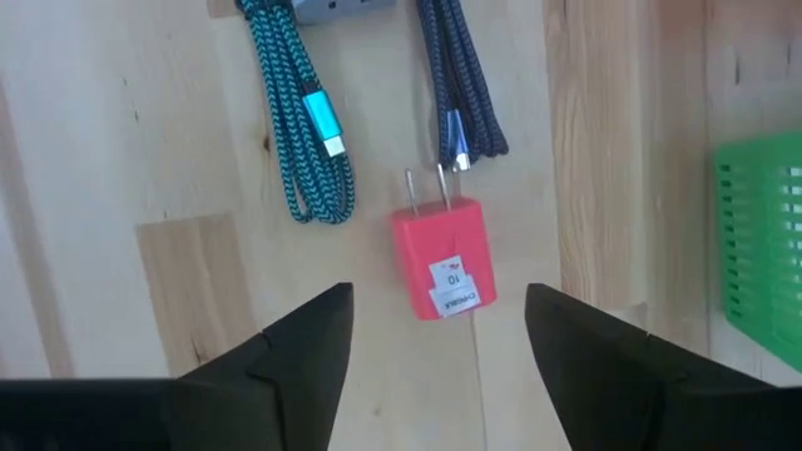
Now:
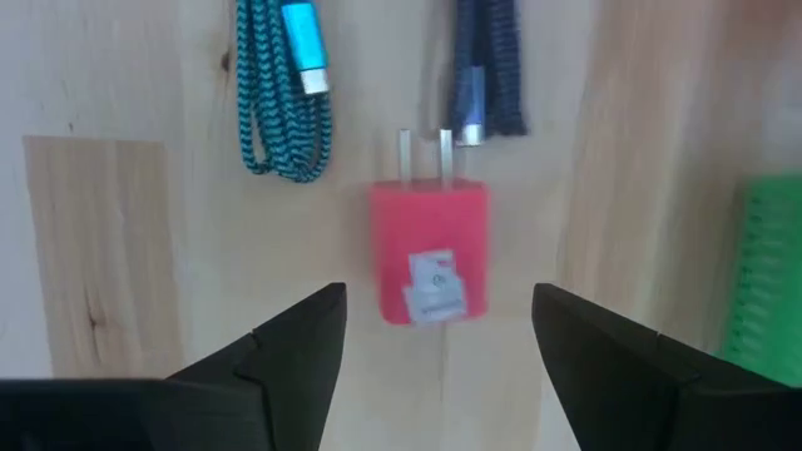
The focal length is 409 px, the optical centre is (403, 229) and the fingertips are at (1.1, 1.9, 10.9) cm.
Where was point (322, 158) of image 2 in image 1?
[349, 201]
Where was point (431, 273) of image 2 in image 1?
[446, 276]
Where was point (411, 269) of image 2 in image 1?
[433, 276]
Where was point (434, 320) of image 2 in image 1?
[456, 311]
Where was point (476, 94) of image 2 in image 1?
[458, 130]
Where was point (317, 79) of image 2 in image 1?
[336, 144]
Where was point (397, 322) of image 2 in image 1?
[429, 318]
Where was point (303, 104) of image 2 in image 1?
[328, 164]
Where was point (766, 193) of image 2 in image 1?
[729, 159]
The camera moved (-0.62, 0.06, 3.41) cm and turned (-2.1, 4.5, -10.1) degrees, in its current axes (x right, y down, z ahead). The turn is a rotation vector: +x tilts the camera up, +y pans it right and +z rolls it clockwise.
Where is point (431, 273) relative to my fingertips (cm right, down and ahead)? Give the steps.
In image 1: (446, 276)
Lens distortion: small
Corrected for the turn = (446, 276) rotated by (2.1, -4.5, 10.1) degrees = (406, 265)
Disparity in x = 406 − 431 = -25 px
Pixels from centre = 406 − 403 = 3 px
Depth = (focal length × move right − pixels from centre × move ahead) / disparity = (409 × (-0.62) − 3 × 3.41) / (-25) = (-253.58 − 10.23) / (-25) = -263.81 / (-25) = 10.6 cm
Right of the camera = (x − centre x) × depth / focal length = (431 − 403) × 10.6 / 409 = 0.7 cm
Down from the camera = (y − centre y) × depth / focal length = (273 − 229) × 10.6 / 409 = 1.1 cm
From the fingertips = (right, down, depth) − fingertips = (0.7, 1.1, 10.6) − (1.1, 1.9, 10.9) = (-0.4, -0.8, -0.3) cm
If I closed now, would that point be between the fingertips? yes
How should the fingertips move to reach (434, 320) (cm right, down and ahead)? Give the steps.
In image 1: (456, 311)
Lens distortion: small
Corrected for the turn = (456, 311) rotated by (2.1, -4.5, 10.1) degrees = (410, 300)
Disparity in x = 410 − 434 = -24 px
Pixels from centre = 410 − 403 = 7 px
Depth = (focal length × move right − pixels from centre × move ahead) / disparity = (409 × (-0.62) − 7 × 3.41) / (-24) = (-253.58 − 23.87) / (-24) = -277.45 / (-24) = 11.6 cm
Right of the camera = (x − centre x) × depth / focal length = (434 − 403) × 11.6 / 409 = 0.9 cm
Down from the camera = (y − centre y) × depth / focal length = (320 − 229) × 11.6 / 409 = 2.6 cm
From the fingertips = (right, down, depth) − fingertips = (0.9, 2.6, 11.6) − (1.1, 1.9, 10.9) = (-0.2, 0.7, 0.7) cm
If I closed now, would that point be between the fingertips? yes
